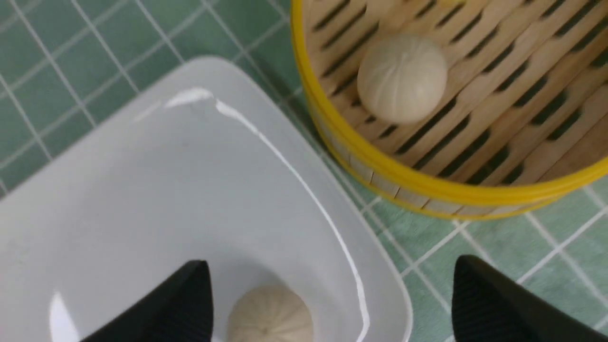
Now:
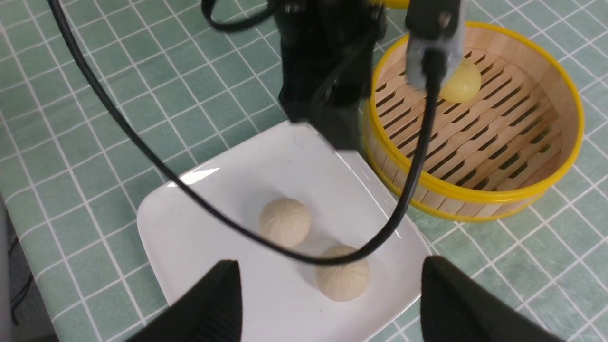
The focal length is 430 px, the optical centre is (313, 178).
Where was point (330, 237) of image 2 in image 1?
[250, 265]
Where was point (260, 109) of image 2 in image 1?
[140, 55]
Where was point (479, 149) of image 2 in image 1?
[496, 90]
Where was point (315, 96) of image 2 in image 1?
out of view
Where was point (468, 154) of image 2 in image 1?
[476, 103]
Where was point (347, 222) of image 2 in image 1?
[276, 238]
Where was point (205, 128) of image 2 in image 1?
[61, 99]
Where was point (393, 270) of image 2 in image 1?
[350, 316]
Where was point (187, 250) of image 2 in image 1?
[36, 302]
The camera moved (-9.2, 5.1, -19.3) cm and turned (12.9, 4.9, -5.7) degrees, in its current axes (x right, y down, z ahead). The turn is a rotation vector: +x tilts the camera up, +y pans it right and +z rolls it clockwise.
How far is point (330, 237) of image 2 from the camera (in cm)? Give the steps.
Match in image 1: (250, 265)
Lens distortion: small
Without the rotation = (250, 265) rotated by (-12.9, -4.9, 5.7) degrees = (191, 366)
Parallax in x = 191 - 330 = -139 px
Pixels from centre = 191 - 313 = -122 px
Depth = (focal length · move right - pixels from centre · move ahead) / parallax = (430 · (-9.2) - (-122) · (-19.3)) / (-139) = (-3956 - 2354.6) / (-139) = -6310.6 / (-139) = 45.4 cm
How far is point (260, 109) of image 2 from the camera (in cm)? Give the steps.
Match in image 1: (140, 55)
Lens distortion: small
Without the rotation = (140, 55) rotated by (-12.9, -4.9, 5.7) degrees = (113, 134)
Parallax in x = 113 - 260 = -147 px
Pixels from centre = 113 - 313 = -200 px
Depth = (focal length · move right - pixels from centre · move ahead) / parallax = (430 · (-9.2) - (-200) · (-19.3)) / (-147) = (-3956 - 3860) / (-147) = -7816 / (-147) = 53.2 cm
